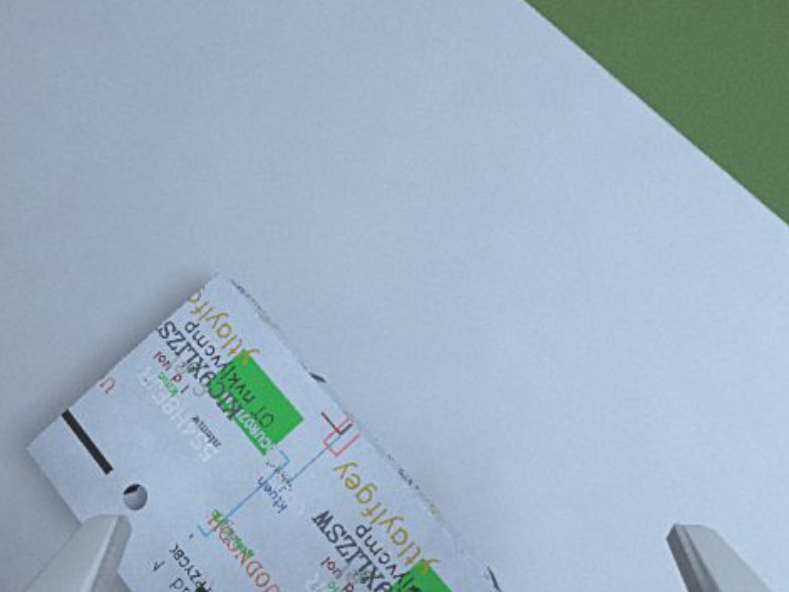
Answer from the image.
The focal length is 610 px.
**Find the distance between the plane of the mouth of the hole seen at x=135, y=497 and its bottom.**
0.009 meters.

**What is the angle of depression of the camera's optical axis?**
78°.

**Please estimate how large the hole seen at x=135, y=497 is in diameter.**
0.009 meters.

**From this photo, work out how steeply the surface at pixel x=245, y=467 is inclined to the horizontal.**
0°.

